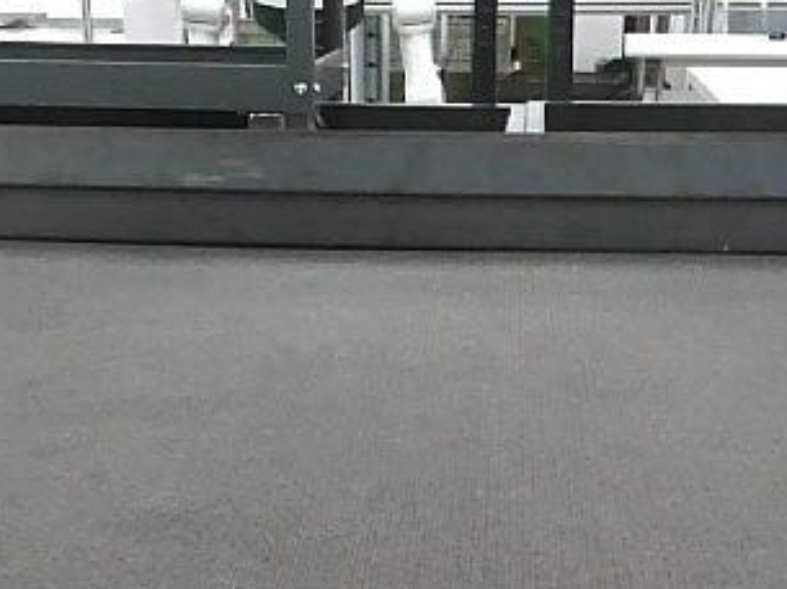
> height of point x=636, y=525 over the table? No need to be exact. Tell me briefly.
It's 0 mm up.
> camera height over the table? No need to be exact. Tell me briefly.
It's 217 mm up.
